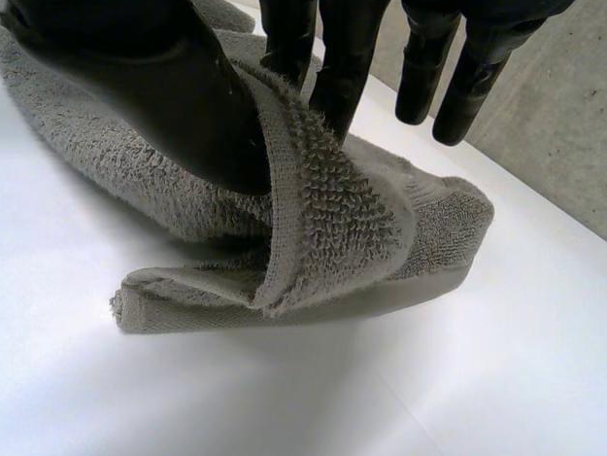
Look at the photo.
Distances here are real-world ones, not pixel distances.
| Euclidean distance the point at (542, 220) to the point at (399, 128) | 24.4 cm. |
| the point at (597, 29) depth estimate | 52.7 cm. |
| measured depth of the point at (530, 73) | 59.1 cm. |
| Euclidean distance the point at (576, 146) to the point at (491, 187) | 14.3 cm. |
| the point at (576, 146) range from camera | 56.3 cm. |
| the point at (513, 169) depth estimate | 62.7 cm. |
